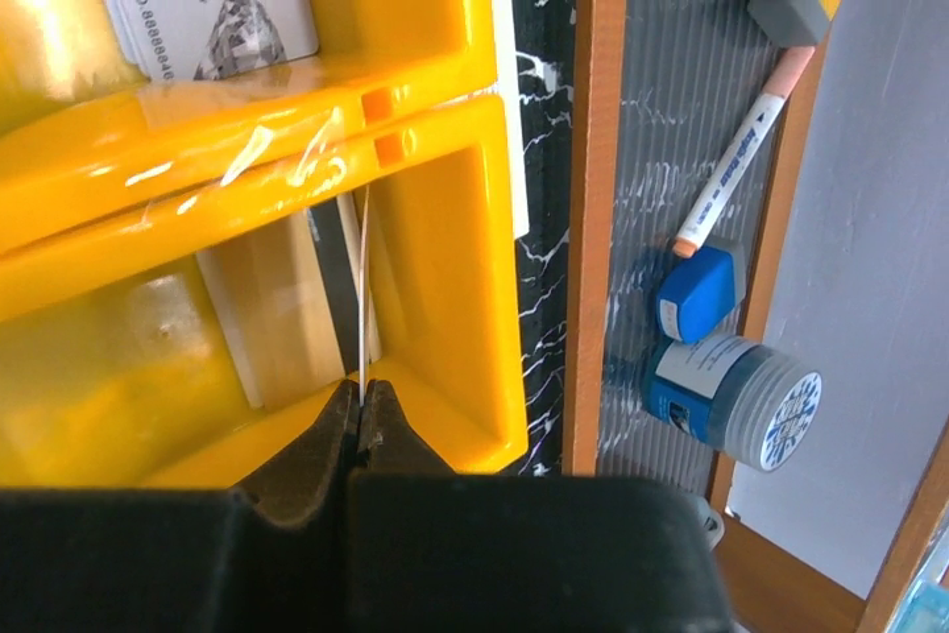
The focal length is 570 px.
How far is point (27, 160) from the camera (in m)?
0.102
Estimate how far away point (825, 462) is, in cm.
43.8
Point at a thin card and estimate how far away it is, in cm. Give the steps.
Position in the image: (207, 40)
Edge pixels: (120, 40), (316, 40)
Size in the image = 316 − 120 = 196 px
Actual size ≈ 5.7 cm
Depth = focal length × actual size / size in the image = 570 × 5.7 / 196 = 16.6 cm
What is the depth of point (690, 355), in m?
0.321
